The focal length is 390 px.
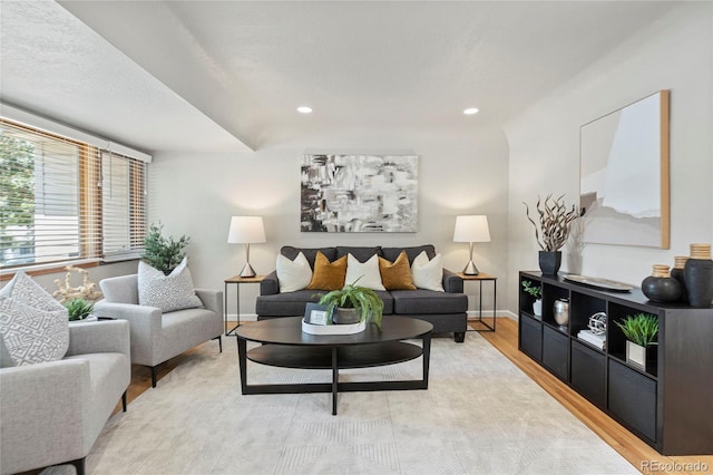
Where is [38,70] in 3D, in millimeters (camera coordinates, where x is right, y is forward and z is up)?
(-1989, 2445, 1041)

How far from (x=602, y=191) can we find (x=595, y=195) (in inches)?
3.6

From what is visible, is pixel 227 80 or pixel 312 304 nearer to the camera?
pixel 312 304

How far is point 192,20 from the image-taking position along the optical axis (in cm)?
236

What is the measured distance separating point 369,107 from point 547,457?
3322mm

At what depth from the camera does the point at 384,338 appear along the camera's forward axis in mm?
2594

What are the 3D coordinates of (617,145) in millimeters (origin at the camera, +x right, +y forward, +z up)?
(1928, 2887, 678)

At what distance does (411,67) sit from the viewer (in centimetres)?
304

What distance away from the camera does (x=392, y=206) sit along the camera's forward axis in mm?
5004

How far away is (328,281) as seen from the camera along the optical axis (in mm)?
4336

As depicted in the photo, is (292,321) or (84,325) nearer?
(84,325)

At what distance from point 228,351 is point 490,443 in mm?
2506

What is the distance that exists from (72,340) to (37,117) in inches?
79.0

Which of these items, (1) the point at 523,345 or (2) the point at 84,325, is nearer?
(2) the point at 84,325

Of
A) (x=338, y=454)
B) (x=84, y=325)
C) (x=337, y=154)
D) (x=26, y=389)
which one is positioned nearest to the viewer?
(x=26, y=389)

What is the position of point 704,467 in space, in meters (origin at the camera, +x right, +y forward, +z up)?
(1.68, 1.89, -1.11)

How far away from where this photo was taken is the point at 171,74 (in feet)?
8.88

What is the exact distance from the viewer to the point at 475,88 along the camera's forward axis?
139 inches

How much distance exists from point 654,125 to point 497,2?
4.37 ft

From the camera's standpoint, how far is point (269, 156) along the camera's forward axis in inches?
197

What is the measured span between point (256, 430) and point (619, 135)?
3.17 m

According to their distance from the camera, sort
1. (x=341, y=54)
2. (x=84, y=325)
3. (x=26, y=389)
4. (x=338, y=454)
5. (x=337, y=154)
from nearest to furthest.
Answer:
(x=26, y=389) → (x=338, y=454) → (x=84, y=325) → (x=341, y=54) → (x=337, y=154)

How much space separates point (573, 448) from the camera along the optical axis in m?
2.05
